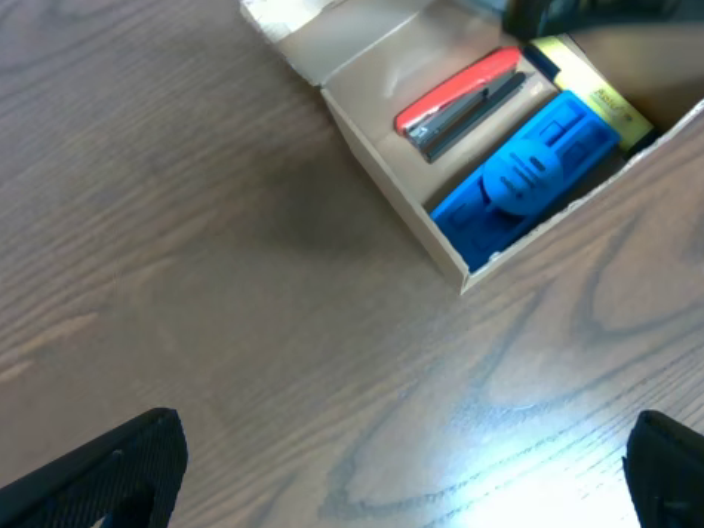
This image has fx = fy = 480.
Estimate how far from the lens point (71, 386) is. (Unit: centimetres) about 37.8 centimetres
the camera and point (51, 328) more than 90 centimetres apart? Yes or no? no
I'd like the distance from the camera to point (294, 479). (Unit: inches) about 13.2 inches
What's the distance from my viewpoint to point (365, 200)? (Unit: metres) about 0.359 metres
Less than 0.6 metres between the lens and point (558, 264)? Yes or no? yes
